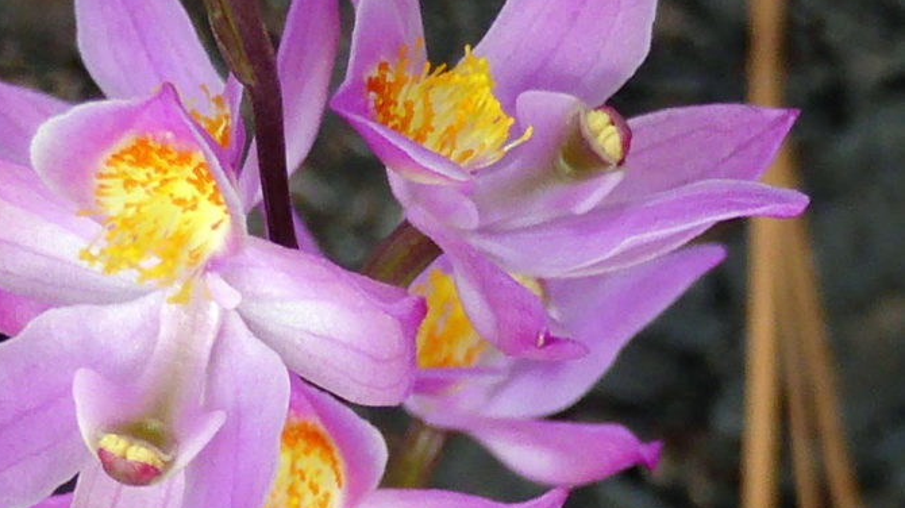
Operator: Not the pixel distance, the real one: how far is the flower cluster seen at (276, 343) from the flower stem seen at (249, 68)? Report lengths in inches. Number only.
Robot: 0.5
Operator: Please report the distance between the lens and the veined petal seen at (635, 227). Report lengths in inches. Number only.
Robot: 4.1
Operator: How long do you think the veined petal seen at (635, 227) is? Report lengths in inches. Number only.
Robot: 0.6
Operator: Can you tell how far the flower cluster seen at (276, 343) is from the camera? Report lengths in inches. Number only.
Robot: 4.1
